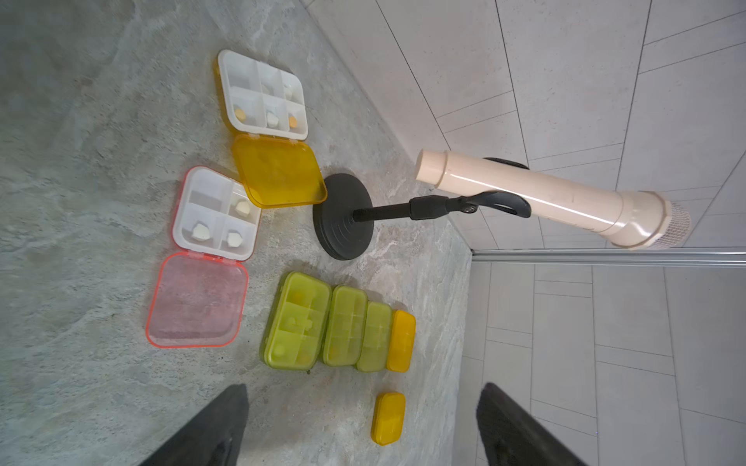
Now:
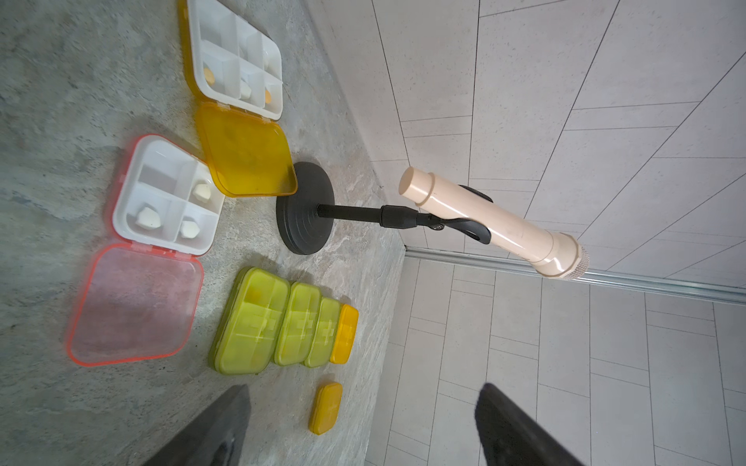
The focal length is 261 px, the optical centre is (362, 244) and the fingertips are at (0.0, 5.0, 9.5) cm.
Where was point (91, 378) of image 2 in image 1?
[166, 360]
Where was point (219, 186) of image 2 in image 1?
[252, 200]
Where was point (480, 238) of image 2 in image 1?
[516, 211]
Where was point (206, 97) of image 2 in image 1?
[239, 131]
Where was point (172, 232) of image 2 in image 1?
[218, 241]
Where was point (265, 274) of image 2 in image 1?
[305, 277]
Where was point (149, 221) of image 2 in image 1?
[201, 234]
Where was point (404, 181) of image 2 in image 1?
[416, 165]
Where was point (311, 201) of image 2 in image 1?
[345, 207]
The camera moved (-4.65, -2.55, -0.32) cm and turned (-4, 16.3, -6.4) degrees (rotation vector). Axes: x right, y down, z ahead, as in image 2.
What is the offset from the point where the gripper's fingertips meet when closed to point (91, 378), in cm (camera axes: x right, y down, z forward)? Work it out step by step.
In image 1: (166, 360)
Lens distortion: small
With the camera's turn undone = (166, 360) rotated by (4, -16.3, 6.4) degrees = (7, 340)
Disparity in x = 7 - 91 = -84 px
Pixels from centre = 7 - 362 = -355 px
Depth = (focal length × move right - pixels from centre × move ahead) / disparity = (261 × (-4.65) - (-355) × (-0.32)) / (-84) = (-1213.65 - 113.6) / (-84) = -1327.25 / (-84) = 15.8 cm
Right of the camera ≈ -16.5 cm
Down from the camera ≈ 7.5 cm
From the fingertips = (right, down, depth) - fingertips = (-16.5, 7.5, 15.8) - (0.0, 5.0, 9.5) = (-16.5, 2.5, 6.3) cm
Between the fingers? no
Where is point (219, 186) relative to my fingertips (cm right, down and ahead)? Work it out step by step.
In image 1: (252, 200)
Lens distortion: small
With the camera's turn undone = (252, 200) rotated by (4, -16.3, 6.4) degrees = (155, 152)
Disparity in x = 155 - 219 = -64 px
Pixels from centre = 155 - 362 = -207 px
Depth = (focal length × move right - pixels from centre × move ahead) / disparity = (261 × (-4.65) - (-207) × (-0.32)) / (-64) = (-1213.65 - 66.24) / (-64) = -1279.89 / (-64) = 20.0 cm
Right of the camera ≈ -11.0 cm
Down from the camera ≈ -4.2 cm
From the fingertips = (right, down, depth) - fingertips = (-11.0, -4.2, 20.0) - (0.0, 5.0, 9.5) = (-11.0, -9.2, 10.5) cm
Between the fingers? no
